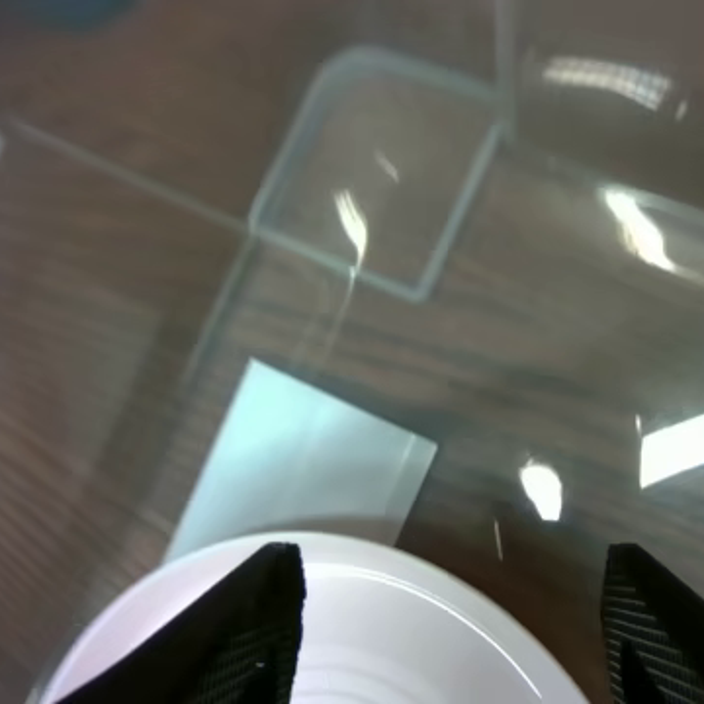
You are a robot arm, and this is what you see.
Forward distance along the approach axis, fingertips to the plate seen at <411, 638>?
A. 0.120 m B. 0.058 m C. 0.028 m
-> B
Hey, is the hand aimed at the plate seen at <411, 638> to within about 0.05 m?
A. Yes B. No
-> B
